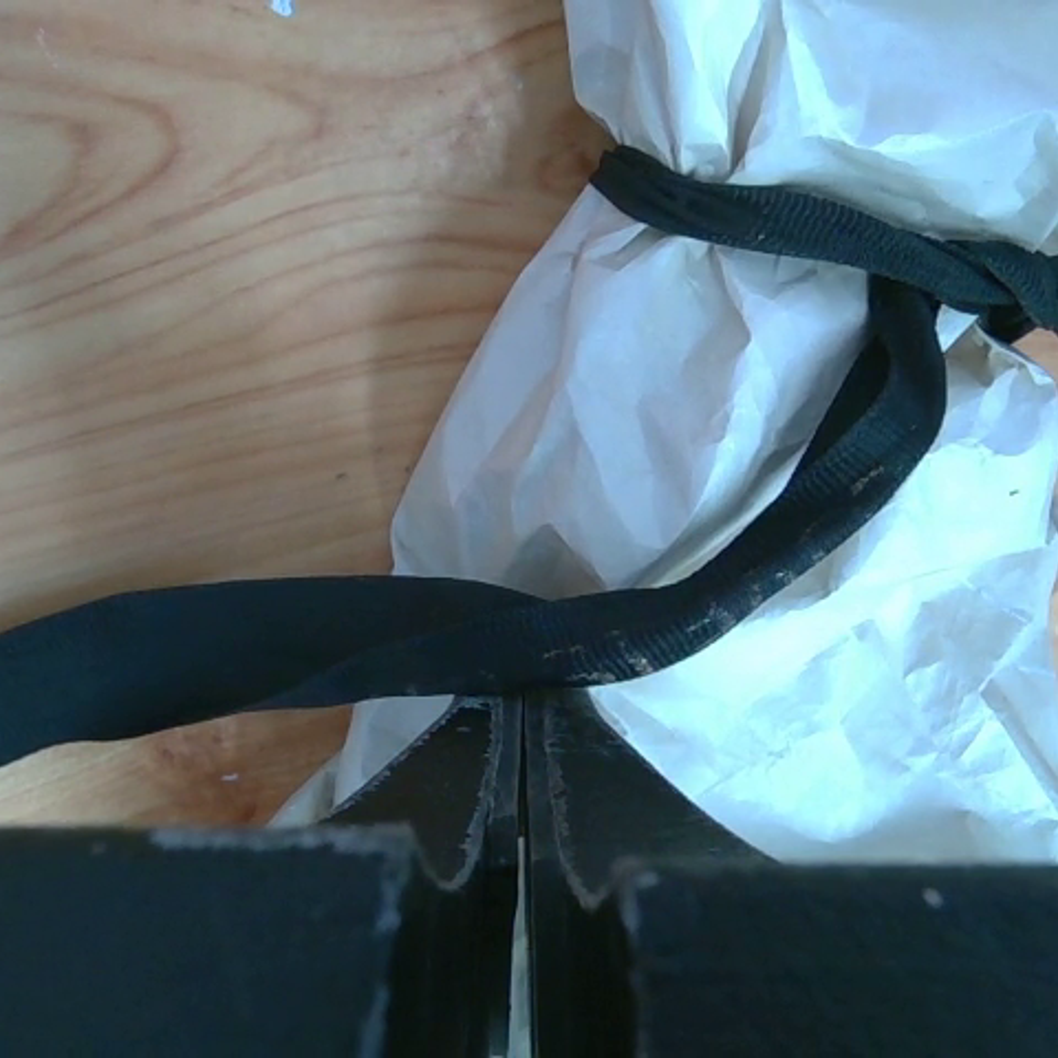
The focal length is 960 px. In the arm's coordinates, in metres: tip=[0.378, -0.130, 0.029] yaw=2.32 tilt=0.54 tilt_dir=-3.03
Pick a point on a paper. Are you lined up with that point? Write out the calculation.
Paper: at (1043, 126)
Where the gripper would land: (487, 591)
Offset right in the image ≈ 0.051 m
Offset up in the image ≈ 0.077 m
Image right, in the arm's axes = (cos(yaw), sin(yaw)) = (cos(2.32), sin(2.32)) = (-0.681, 0.732)
Image up, in the arm's axes = (-sin(yaw), cos(yaw)) = (-0.732, -0.681)
Move = offset right × image right + offset up × image up = 0.051 × (-0.681, 0.732) + 0.077 × (-0.732, -0.681) = (-0.091, -0.015) m
Target = tip + move = (0.378, -0.130) + (-0.091, -0.015) = (0.287, -0.145) m
Distance to move = √((-0.091)² + (-0.015)²) = 0.092 m
Lined up (within 0.02 m)? 0.092 ≥ 0.02, so no
